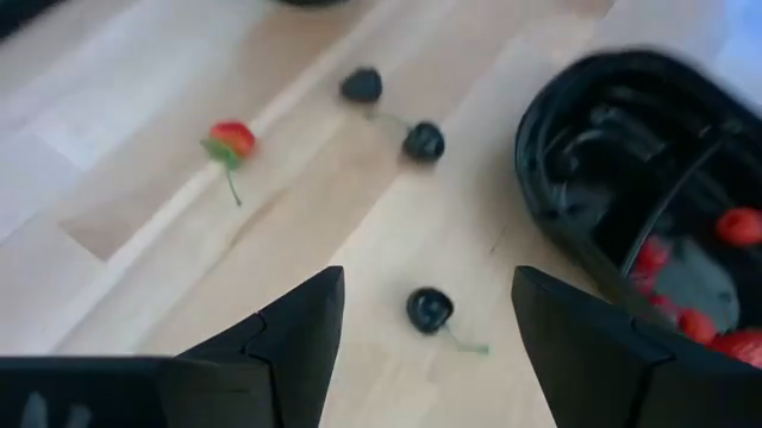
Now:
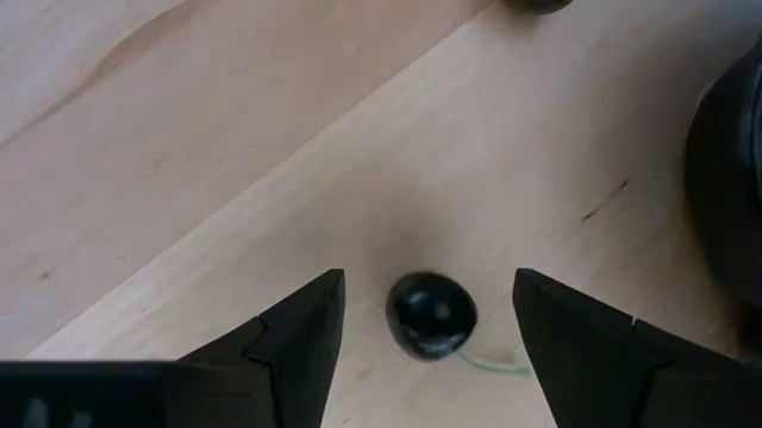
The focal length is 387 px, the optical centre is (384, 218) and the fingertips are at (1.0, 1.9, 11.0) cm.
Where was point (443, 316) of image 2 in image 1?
[434, 308]
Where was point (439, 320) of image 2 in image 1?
[433, 311]
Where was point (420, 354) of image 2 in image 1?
[425, 331]
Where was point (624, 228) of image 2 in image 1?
[512, 253]
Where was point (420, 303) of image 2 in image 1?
[418, 301]
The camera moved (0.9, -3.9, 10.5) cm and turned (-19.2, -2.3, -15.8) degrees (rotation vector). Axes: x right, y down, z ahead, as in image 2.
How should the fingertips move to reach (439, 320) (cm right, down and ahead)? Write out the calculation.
Same point in image 1: (433, 311)
Lens distortion: small
Without the rotation = (433, 311) rotated by (19.2, 2.3, 15.8) degrees = (438, 193)
Parallax in y = 193 - 320 = -127 px
Pixels from centre = 193 - 218 = -25 px
Depth = (focal length * move down - pixels from centre * move ahead) / parallax = (387 * (-3.9) - (-25) * 10.5) / (-127) = (-1509.3 - (-262.5)) / (-127) = -1246.8 / (-127) = 9.8 cm
Right of the camera = (x - centre x) * depth / focal length = (439 - 384) * 9.8 / 387 = 1.4 cm
Down from the camera = (y - centre y) * depth / focal length = (320 - 218) * 9.8 / 387 = 2.6 cm
From the fingertips = (right, down, depth) - fingertips = (1.4, 2.6, 9.8) - (1.0, 1.9, 11.0) = (0.4, 0.7, -1.2) cm
Would closing now pinch that exact spot? yes
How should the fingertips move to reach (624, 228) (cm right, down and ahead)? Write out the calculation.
Same point in image 1: (512, 253)
Lens distortion: small
Without the rotation = (512, 253) rotated by (19.2, 2.3, 15.8) degrees = (534, 160)
Parallax in x = 534 - 624 = -90 px
Pixels from centre = 534 - 384 = 150 px
Depth = (focal length * move right - pixels from centre * move ahead) / parallax = (387 * 0.9 - 150 * 10.5) / (-90) = (348.3 - 1575) / (-90) = -1226.7 / (-90) = 13.6 cm
Right of the camera = (x - centre x) * depth / focal length = (624 - 384) * 13.6 / 387 = 8.4 cm
Down from the camera = (y - centre y) * depth / focal length = (228 - 218) * 13.6 / 387 = 0.4 cm
From the fingertips = (right, down, depth) - fingertips = (8.4, 0.4, 13.6) - (1.0, 1.9, 11.0) = (7.4, -1.5, 2.6) cm
Would closing now pinch that exact spot? no
